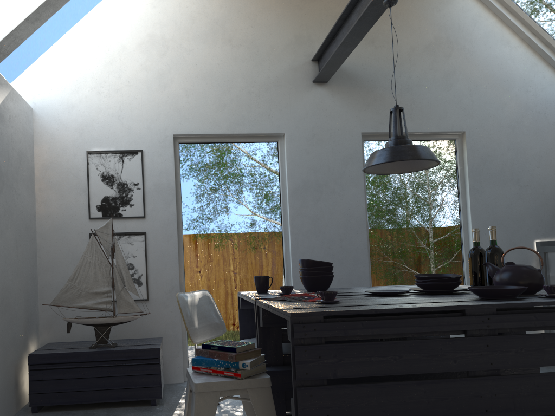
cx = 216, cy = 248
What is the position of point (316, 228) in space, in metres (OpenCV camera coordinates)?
(0.86, -0.18, 4.17)

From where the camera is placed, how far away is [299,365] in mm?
1754

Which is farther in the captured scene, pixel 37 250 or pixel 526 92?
pixel 526 92

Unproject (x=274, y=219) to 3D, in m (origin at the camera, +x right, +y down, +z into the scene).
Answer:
(0.50, -0.26, 4.23)

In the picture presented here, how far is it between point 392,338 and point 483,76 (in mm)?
3128

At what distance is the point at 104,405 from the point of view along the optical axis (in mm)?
3412

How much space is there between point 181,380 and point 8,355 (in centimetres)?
143

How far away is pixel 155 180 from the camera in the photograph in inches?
160

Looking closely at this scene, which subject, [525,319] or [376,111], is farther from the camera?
[376,111]

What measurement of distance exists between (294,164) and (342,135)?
0.53m

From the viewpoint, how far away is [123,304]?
11.7ft

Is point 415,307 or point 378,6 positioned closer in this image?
point 415,307

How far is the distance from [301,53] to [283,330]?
249 centimetres

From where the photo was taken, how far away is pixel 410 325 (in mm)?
1800

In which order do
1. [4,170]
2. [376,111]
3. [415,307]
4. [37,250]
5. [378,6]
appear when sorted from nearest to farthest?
[415,307] → [378,6] → [4,170] → [37,250] → [376,111]

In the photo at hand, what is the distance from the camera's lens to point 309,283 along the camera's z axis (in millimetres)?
2957

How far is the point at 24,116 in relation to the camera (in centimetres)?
376

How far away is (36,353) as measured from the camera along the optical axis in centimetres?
331

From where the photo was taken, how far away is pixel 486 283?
2527mm

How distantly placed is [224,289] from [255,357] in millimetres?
2082

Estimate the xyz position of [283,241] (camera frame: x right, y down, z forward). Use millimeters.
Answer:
(575, -63, 4202)

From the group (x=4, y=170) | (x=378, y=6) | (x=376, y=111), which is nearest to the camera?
(x=378, y=6)

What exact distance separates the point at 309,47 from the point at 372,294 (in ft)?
8.51
